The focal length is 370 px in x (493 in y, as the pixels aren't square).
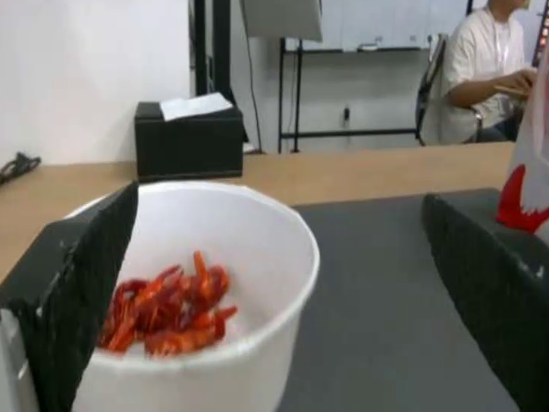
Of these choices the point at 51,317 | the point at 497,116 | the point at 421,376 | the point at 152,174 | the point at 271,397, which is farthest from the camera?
the point at 497,116

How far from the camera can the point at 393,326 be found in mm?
402

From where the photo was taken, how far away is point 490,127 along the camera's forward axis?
2036 millimetres

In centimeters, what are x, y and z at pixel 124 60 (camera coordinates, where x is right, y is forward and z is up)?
(-30.8, 73.3, 22.6)

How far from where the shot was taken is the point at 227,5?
2.839 ft

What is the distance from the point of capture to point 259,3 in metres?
1.914

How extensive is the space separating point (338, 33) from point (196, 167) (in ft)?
8.301

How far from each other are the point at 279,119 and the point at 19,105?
253.2 centimetres

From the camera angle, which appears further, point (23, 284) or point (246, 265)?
point (246, 265)

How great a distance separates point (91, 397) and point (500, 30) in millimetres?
2493

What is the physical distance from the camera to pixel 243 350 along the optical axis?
22.2 centimetres

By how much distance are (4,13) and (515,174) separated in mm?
896

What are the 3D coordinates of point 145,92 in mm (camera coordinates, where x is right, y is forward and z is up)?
(-274, 762, 182)

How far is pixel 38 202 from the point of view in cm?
59.7

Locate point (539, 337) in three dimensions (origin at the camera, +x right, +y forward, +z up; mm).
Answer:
(58, 83, -22)

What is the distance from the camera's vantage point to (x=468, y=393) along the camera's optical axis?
0.337 meters

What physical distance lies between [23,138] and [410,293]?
0.748m

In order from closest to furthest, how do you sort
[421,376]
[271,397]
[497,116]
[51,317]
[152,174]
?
[51,317] < [271,397] < [421,376] < [152,174] < [497,116]

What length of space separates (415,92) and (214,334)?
3.541 m

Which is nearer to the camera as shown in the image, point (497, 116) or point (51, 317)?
point (51, 317)

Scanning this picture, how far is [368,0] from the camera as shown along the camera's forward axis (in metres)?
2.956

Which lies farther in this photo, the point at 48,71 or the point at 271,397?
the point at 48,71

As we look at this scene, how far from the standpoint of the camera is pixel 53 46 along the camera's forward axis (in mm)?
687
